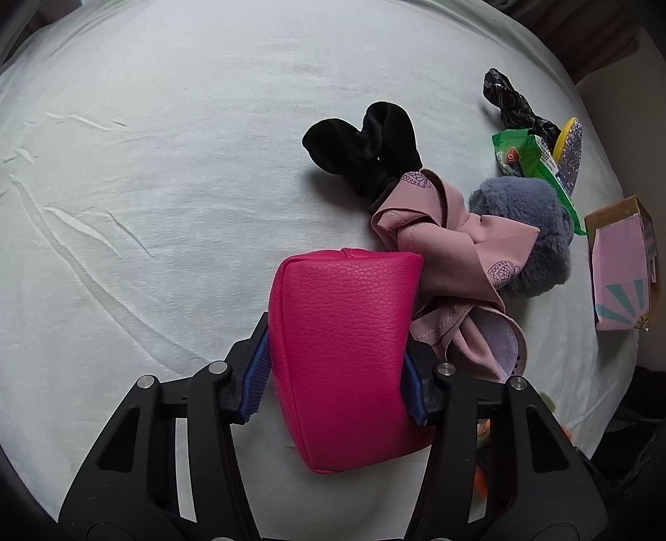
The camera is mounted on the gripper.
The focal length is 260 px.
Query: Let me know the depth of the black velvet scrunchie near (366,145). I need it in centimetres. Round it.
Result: Approx. 13 cm
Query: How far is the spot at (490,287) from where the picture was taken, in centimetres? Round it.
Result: Approx. 9 cm
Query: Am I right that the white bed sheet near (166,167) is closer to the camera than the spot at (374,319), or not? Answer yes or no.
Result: No
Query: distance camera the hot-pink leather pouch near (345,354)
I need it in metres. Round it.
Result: Approx. 0.08 m
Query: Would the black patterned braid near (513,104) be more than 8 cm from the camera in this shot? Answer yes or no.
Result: Yes
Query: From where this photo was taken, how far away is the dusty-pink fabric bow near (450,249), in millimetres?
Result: Approx. 100 mm
